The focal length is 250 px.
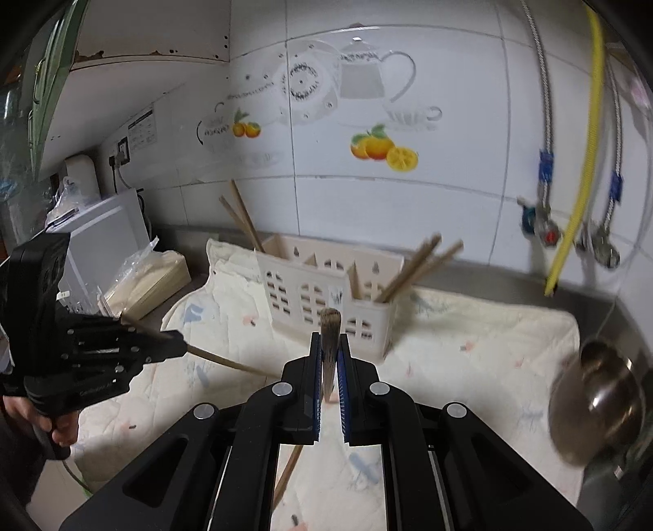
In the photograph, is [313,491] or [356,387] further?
[313,491]

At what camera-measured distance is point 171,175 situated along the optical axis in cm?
50.5

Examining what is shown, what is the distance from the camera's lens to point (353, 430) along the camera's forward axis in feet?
0.215

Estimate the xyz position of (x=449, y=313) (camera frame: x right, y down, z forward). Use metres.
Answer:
(0.196, 0.056, 0.364)

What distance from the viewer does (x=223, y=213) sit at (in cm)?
50.0

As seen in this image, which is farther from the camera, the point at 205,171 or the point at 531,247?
the point at 205,171

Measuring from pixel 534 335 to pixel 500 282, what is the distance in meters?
0.118

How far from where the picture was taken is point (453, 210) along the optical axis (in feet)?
1.065

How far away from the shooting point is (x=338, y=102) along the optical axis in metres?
0.305

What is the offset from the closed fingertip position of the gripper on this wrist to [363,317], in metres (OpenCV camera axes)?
(0.044, 0.011, 0.171)

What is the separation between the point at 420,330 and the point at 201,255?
50.7 centimetres

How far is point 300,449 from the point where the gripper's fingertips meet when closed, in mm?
188

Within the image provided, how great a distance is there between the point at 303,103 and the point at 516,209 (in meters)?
0.360

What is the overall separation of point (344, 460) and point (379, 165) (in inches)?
15.15

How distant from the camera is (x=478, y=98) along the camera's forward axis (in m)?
0.225

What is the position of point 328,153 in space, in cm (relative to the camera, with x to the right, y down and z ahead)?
(0.4, -19.2, 35.5)

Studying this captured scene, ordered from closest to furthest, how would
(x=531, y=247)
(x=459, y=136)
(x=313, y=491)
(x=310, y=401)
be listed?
(x=310, y=401) → (x=313, y=491) → (x=459, y=136) → (x=531, y=247)

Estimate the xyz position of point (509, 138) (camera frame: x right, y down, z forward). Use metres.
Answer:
(0.250, -0.190, 0.234)

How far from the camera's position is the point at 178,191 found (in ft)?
1.720

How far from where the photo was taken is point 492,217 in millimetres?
303

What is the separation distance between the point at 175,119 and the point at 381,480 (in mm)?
737

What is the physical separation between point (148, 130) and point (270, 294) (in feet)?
1.909

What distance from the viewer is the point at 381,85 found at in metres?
0.270

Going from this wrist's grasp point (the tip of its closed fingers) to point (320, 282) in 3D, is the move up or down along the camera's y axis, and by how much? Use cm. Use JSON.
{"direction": "up", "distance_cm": 3.1}

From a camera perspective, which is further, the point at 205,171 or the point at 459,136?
the point at 205,171

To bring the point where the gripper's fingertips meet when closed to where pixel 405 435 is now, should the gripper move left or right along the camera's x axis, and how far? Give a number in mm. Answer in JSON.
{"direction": "right", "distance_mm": 21}

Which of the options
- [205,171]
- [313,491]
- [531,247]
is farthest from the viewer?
[205,171]
